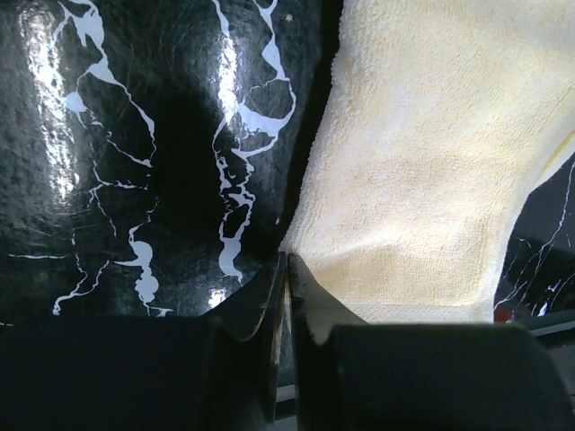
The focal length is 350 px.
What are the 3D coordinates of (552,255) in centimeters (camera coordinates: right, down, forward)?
(17.3, 2.4, 22.8)

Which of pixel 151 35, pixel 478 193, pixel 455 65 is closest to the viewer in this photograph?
pixel 151 35

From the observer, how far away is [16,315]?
0.123 m

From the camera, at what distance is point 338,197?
13.8 cm

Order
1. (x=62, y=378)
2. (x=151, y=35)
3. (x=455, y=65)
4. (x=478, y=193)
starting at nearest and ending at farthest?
(x=62, y=378) → (x=151, y=35) → (x=455, y=65) → (x=478, y=193)

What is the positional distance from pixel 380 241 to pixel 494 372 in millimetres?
126

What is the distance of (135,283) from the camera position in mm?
134

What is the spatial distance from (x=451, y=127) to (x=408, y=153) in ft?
0.066

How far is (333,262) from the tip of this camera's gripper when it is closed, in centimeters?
2.2

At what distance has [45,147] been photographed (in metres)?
0.103

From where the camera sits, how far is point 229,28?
4.12 inches

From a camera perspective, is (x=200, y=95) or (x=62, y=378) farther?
(x=200, y=95)

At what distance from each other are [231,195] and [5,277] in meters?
0.080

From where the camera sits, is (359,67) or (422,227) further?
(422,227)

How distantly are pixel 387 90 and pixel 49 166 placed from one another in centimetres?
11.2

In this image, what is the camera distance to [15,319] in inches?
4.87

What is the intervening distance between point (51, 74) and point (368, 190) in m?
0.111

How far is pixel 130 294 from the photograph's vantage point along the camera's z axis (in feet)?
0.443

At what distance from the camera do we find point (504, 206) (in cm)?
16.7

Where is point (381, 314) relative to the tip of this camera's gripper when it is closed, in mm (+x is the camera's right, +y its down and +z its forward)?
(48, 28, 23)

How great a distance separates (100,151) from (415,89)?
108mm

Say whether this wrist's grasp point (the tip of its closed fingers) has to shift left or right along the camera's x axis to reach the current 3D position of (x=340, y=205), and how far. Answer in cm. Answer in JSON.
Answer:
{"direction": "right", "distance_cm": 2.3}

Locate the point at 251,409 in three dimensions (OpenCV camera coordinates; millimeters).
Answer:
(-7, 33, 60)

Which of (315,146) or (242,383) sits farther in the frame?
(315,146)

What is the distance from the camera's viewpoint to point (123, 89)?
0.103 metres

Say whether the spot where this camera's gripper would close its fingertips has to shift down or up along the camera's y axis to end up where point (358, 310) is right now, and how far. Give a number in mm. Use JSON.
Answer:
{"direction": "down", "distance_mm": 24}

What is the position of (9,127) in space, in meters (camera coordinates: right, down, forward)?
(-0.078, -0.026, 0.097)
